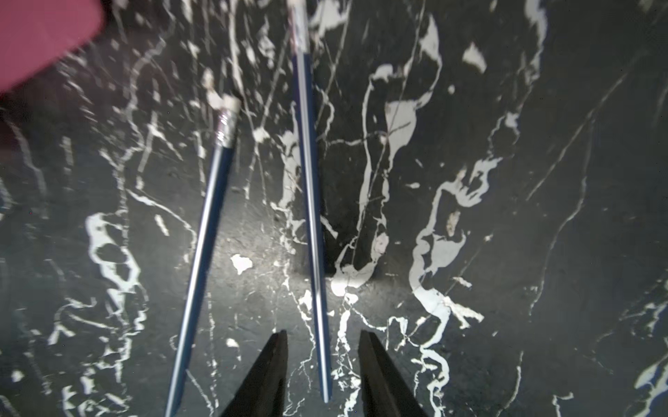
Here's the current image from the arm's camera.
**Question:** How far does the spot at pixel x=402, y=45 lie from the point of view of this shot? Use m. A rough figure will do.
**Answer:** approx. 0.09 m

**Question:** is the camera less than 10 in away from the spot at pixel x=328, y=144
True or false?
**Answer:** true

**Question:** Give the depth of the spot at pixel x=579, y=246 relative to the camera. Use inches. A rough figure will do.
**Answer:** approx. 4 in

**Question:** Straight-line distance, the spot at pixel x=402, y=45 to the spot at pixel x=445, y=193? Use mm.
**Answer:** approx. 61 mm

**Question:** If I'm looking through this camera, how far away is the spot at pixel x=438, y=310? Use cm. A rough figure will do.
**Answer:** approx. 12 cm

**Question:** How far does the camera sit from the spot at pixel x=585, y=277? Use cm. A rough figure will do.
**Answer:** approx. 12 cm

